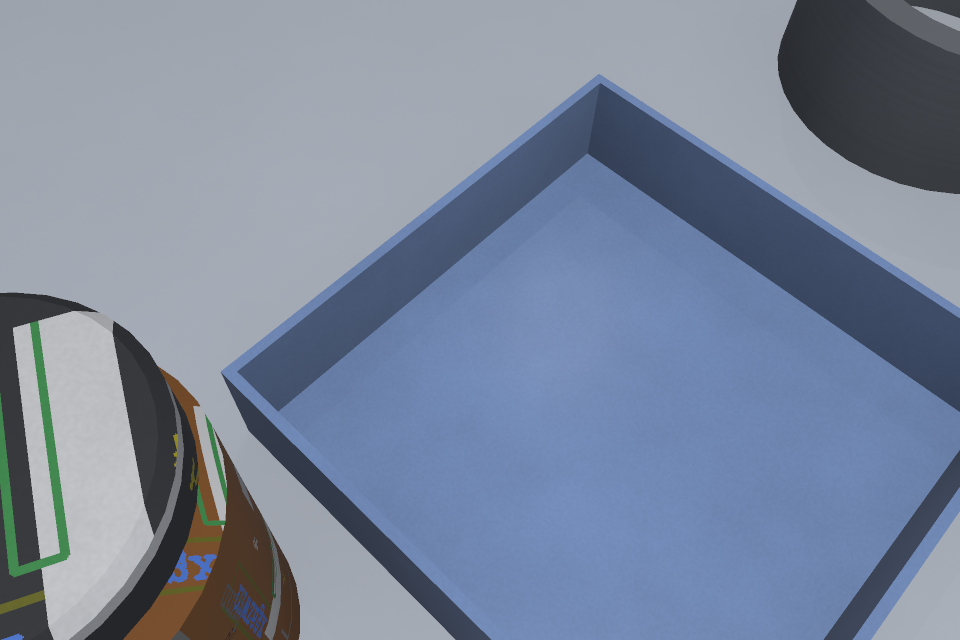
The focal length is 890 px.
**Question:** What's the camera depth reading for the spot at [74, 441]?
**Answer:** 0.114 metres.

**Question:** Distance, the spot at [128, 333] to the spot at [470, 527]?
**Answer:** 0.106 metres.

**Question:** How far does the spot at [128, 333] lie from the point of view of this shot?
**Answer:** 0.125 metres.

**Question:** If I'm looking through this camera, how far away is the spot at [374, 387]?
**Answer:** 0.226 metres.

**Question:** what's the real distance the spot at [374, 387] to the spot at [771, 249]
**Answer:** 0.111 metres.

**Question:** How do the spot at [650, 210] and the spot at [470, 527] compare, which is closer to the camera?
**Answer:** The spot at [470, 527].

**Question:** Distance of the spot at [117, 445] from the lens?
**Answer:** 0.114 metres.

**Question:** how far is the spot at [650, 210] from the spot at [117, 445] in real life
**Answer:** 0.179 metres.

